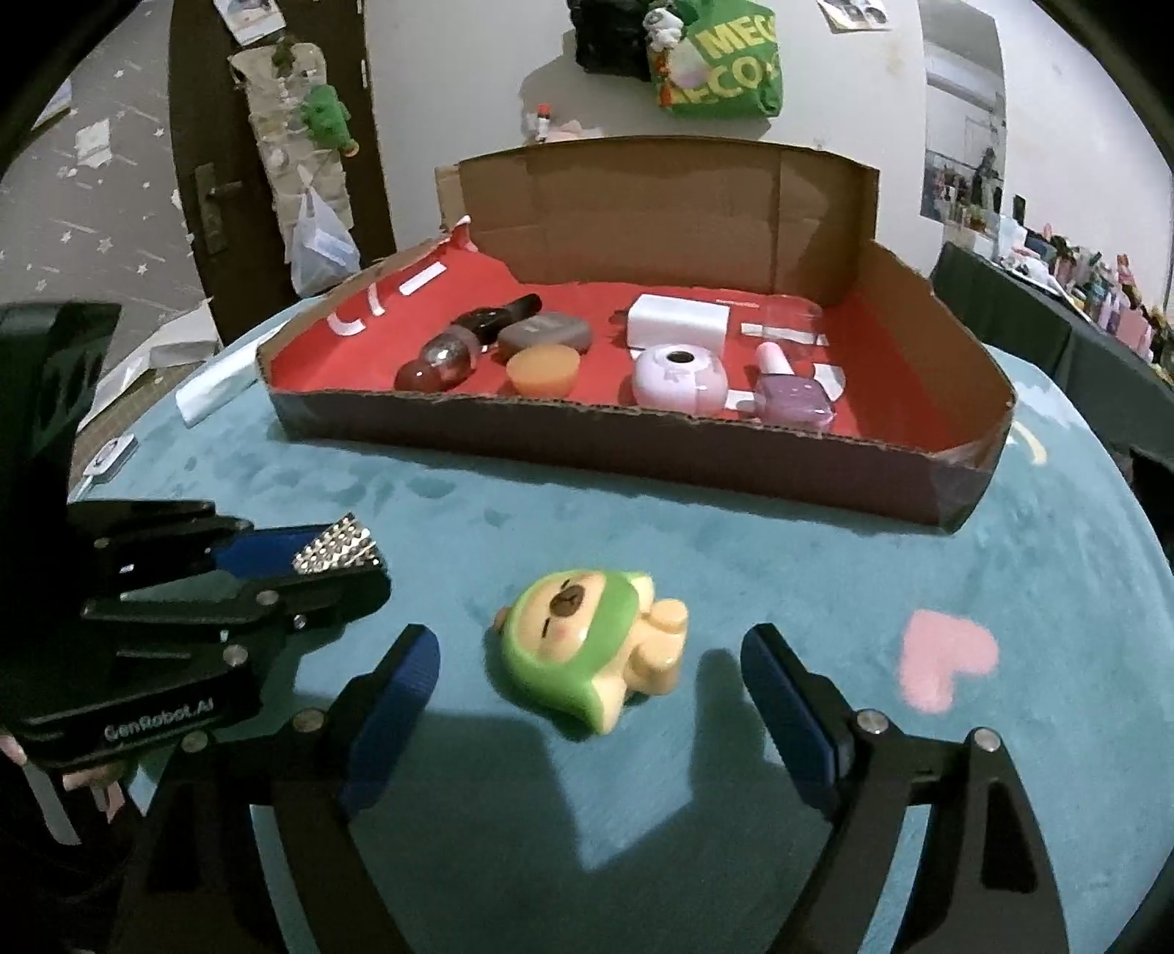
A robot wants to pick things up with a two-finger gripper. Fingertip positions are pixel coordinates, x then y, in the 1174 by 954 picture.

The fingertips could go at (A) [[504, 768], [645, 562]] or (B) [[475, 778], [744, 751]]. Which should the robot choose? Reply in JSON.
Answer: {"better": "A", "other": "slips"}

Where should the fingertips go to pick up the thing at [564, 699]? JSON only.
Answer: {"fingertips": [[475, 674], [715, 644]]}

